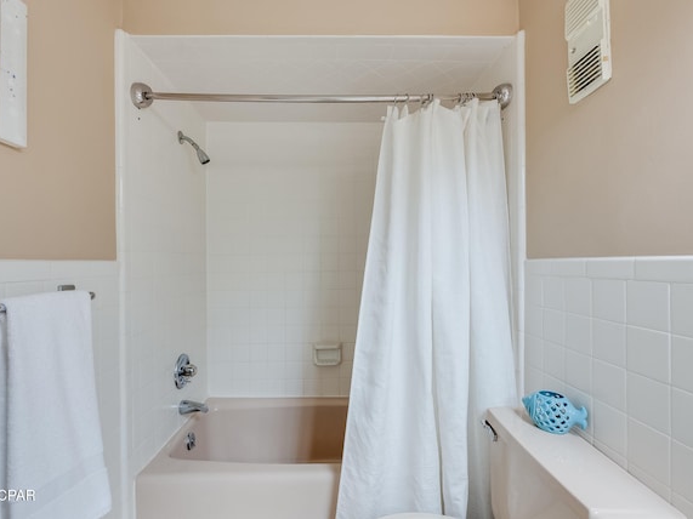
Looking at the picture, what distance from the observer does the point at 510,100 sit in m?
1.21

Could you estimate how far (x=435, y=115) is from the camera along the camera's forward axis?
1.16 meters

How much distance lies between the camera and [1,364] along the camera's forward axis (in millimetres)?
595

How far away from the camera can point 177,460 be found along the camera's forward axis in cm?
126

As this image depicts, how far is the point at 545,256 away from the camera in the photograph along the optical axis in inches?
41.8

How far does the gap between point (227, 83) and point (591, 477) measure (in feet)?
6.08

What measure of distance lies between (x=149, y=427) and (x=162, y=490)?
24cm

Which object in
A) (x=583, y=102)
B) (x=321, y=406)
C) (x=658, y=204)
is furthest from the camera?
(x=321, y=406)

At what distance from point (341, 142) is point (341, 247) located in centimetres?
66

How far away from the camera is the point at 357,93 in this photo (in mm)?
1536

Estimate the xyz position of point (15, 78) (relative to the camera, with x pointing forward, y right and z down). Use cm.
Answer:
(73, -81, -44)

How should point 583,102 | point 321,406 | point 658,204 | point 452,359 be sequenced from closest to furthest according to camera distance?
point 658,204, point 583,102, point 452,359, point 321,406

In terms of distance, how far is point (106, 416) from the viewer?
40.0 inches

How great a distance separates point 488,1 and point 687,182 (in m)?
0.98

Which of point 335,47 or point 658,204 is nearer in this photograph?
point 658,204

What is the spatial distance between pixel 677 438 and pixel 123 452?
1565 mm

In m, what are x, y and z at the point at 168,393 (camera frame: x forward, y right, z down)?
(1.42, -0.83, 0.62)

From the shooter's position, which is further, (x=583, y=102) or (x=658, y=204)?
(x=583, y=102)

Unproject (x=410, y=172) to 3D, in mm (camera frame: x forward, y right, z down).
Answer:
(1180, 240, -327)

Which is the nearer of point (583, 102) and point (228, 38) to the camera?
point (583, 102)

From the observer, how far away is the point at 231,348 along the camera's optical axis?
194 centimetres

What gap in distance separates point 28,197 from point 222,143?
4.21ft

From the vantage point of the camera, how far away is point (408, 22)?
1162mm
